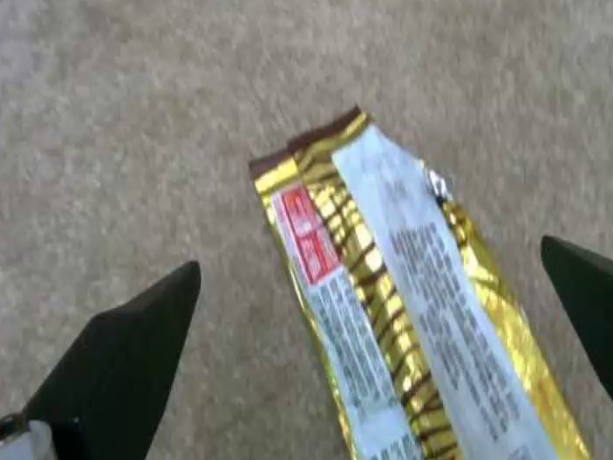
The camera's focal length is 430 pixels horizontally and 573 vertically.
<question>How far from the camera would you say the bar wrapper at pixel (408,322) is, in centimetres? Reply in plain English.</question>
<answer>The camera sees the bar wrapper at pixel (408,322) at a depth of 14.7 cm.</answer>
<question>please estimate depth for the spot at (92,438)
In centimetres, please. Reply in plain English.</question>
<answer>Along the camera's viewing axis, the spot at (92,438) is 7.8 cm out.</answer>
<question>Estimate depth: the spot at (251,387). In centimetres, please. Reply in plain English.</question>
<answer>The spot at (251,387) sits 14.6 cm from the camera.</answer>
<question>Quick one: depth of the spot at (22,352), in centimetres? Reply in plain English.</question>
<answer>By my estimate, the spot at (22,352) is 15.3 cm from the camera.</answer>
